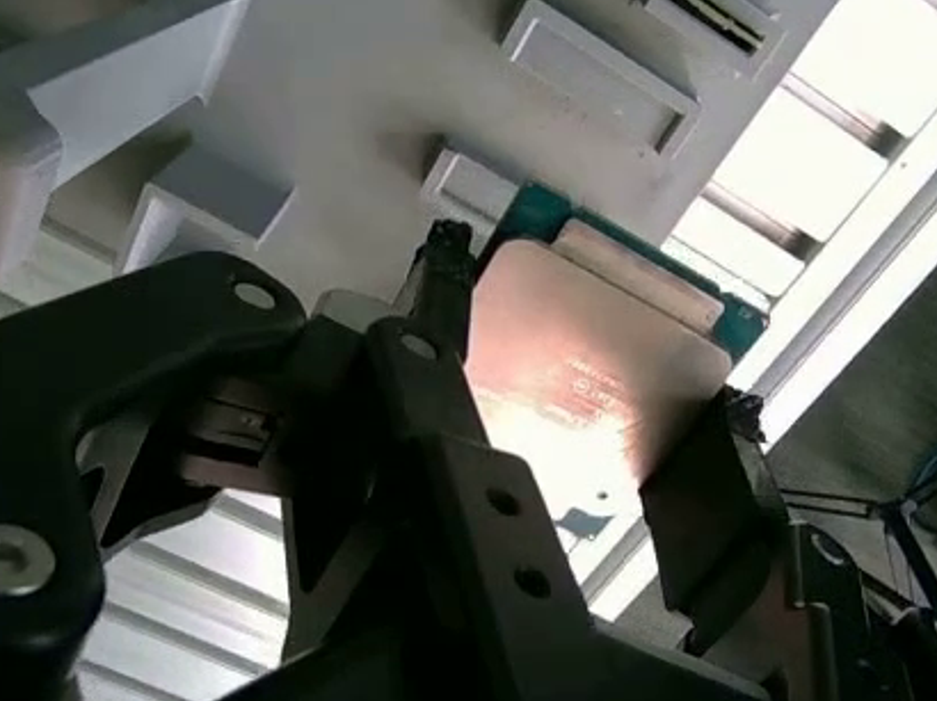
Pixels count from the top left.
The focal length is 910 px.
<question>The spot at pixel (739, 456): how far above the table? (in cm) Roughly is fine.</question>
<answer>About 17 centimetres</answer>
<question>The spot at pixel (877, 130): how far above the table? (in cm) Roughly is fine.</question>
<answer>About 0 centimetres</answer>
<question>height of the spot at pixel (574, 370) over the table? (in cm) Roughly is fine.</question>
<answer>About 15 centimetres</answer>
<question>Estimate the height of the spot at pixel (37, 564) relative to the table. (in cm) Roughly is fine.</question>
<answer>About 23 centimetres</answer>
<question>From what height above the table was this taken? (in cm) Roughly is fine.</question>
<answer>About 28 centimetres</answer>
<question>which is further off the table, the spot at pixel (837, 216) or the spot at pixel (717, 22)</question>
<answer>The spot at pixel (717, 22)</answer>
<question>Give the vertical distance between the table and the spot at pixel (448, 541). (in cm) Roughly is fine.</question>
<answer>About 22 centimetres</answer>
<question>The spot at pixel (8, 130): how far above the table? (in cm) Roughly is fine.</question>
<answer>About 14 centimetres</answer>
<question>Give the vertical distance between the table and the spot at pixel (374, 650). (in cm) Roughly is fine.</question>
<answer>About 22 centimetres</answer>
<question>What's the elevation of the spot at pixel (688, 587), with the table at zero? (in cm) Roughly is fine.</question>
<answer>About 18 centimetres</answer>
